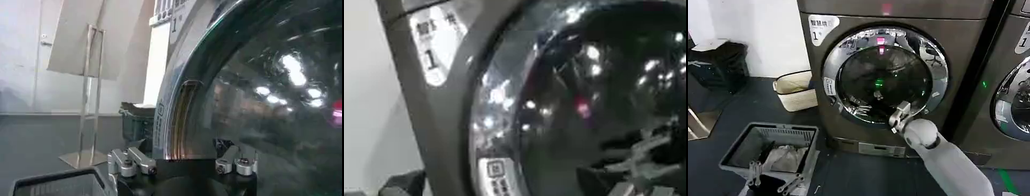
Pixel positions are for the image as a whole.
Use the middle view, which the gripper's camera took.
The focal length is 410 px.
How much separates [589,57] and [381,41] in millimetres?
908

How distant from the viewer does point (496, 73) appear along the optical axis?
2.079 feet

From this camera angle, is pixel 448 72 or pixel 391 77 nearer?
pixel 448 72

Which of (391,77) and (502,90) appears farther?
(391,77)

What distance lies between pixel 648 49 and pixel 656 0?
83 mm

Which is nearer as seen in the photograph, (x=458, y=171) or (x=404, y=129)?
(x=458, y=171)

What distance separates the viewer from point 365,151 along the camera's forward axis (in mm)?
1314

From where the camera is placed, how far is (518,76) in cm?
63.4

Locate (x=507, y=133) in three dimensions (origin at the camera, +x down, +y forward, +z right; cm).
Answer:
(5.2, 61.6, -1.2)

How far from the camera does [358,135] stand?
131.9cm

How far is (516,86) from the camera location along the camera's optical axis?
0.631m

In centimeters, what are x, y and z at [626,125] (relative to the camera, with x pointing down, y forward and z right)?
(4.5, 68.9, 18.4)

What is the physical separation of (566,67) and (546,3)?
11.2cm

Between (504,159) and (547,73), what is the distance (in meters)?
0.159

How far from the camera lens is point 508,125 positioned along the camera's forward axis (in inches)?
24.36

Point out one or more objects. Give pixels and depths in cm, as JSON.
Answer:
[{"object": "door", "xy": [633, 73], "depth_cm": 70.1}]

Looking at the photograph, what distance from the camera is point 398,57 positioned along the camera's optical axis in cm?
65.7

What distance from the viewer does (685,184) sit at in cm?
70.4
